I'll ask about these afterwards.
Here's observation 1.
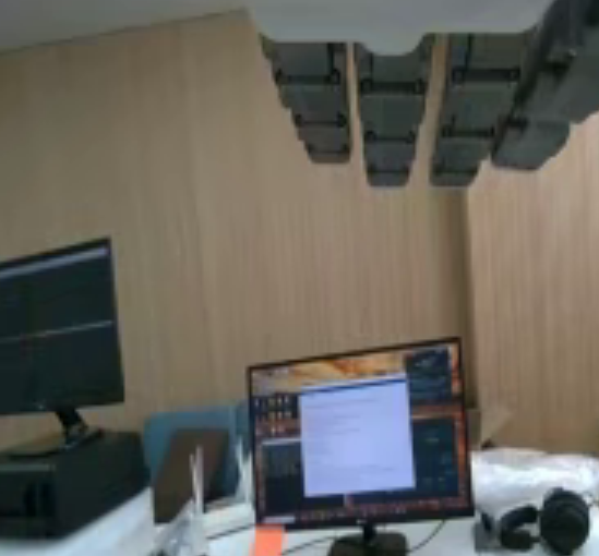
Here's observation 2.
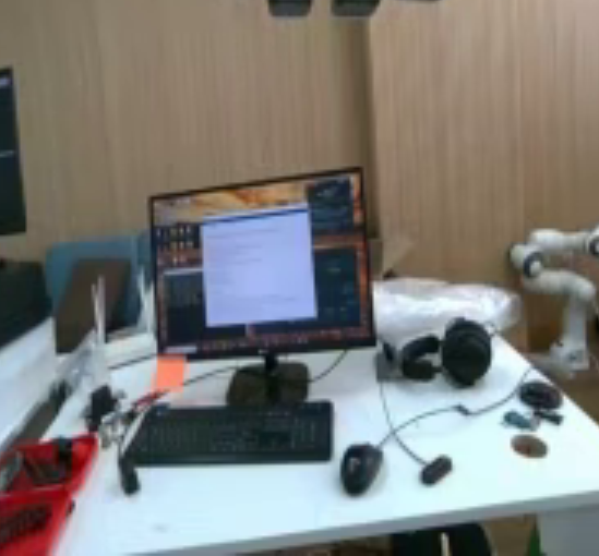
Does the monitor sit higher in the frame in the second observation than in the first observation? yes
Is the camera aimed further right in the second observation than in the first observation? yes
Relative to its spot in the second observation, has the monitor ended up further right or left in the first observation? right
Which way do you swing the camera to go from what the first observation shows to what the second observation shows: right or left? right
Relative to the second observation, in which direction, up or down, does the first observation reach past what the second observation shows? up
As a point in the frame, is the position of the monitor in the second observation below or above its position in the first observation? above
